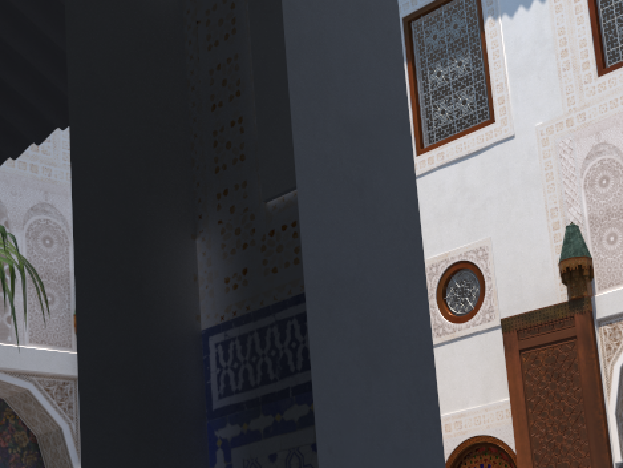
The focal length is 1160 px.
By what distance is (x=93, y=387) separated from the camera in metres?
1.13

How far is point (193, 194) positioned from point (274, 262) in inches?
6.3

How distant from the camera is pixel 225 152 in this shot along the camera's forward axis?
4.14 feet

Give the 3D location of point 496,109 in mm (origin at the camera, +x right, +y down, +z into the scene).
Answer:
(1117, -750, 7084)

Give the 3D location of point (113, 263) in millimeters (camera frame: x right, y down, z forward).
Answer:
(-194, 31, 1188)

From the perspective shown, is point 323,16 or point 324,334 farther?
point 323,16

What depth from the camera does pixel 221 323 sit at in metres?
1.22

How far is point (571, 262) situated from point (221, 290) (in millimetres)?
5314

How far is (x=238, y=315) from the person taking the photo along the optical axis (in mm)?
1199

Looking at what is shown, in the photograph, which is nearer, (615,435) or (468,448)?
(615,435)

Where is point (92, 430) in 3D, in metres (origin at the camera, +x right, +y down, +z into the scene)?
(-0.20, 0.18, 1.11)

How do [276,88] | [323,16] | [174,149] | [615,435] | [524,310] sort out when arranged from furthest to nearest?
1. [524,310]
2. [615,435]
3. [174,149]
4. [276,88]
5. [323,16]

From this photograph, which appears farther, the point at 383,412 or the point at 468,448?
the point at 468,448

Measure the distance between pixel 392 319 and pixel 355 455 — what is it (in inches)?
5.1

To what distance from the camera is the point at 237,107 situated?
4.13 ft

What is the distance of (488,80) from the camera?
718cm

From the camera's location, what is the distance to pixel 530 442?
6325 millimetres

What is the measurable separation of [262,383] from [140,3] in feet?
1.46

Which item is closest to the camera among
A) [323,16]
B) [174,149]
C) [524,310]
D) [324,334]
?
[324,334]

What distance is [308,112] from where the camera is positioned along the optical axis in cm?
98

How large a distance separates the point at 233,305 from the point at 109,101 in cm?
24

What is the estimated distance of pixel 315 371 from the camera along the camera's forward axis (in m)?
0.89

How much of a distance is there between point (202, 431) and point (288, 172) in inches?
11.0
